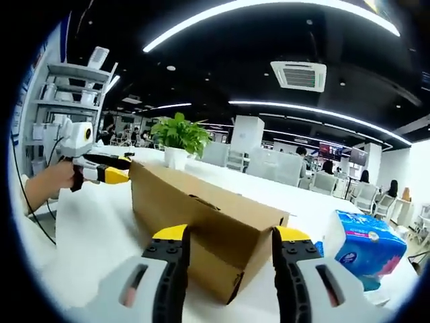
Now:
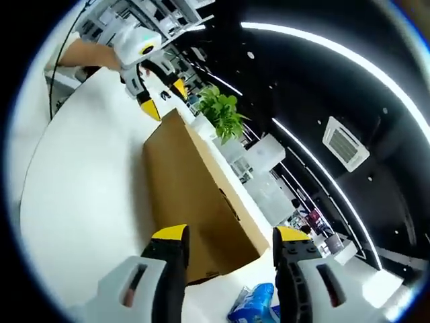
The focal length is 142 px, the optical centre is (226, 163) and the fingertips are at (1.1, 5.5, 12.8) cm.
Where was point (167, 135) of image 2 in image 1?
[139, 186]
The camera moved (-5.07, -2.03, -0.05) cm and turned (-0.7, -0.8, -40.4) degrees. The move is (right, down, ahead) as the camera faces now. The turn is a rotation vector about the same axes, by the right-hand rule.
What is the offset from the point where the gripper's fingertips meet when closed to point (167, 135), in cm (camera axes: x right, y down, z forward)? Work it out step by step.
Same point in image 1: (139, 186)
Lens distortion: too large to triangulate
Depth by eye ~ 24.2 cm
Right of the camera ~ -10.8 cm
Down from the camera ~ -5.2 cm
From the fingertips = (right, down, depth) - fingertips = (-10.8, -5.2, 24.2) - (1.1, 5.5, 12.8) = (-11.9, -10.7, 11.4) cm
Would closing now pinch that exact spot? no
